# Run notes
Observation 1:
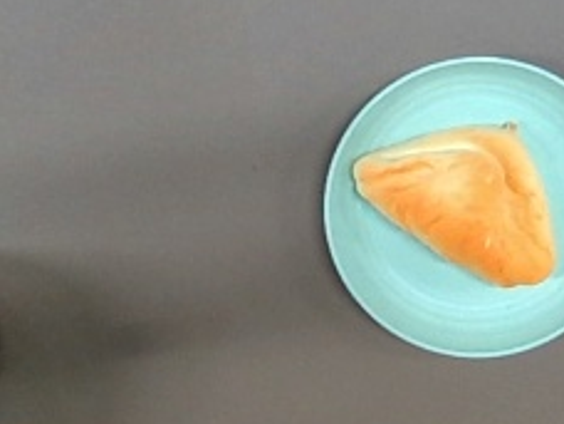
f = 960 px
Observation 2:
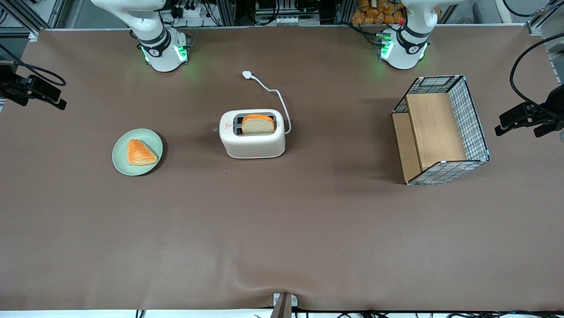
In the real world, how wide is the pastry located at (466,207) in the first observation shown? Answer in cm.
Probably around 9.6 centimeters.
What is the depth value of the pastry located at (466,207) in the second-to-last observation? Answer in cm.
Maybe 59.3 centimeters.
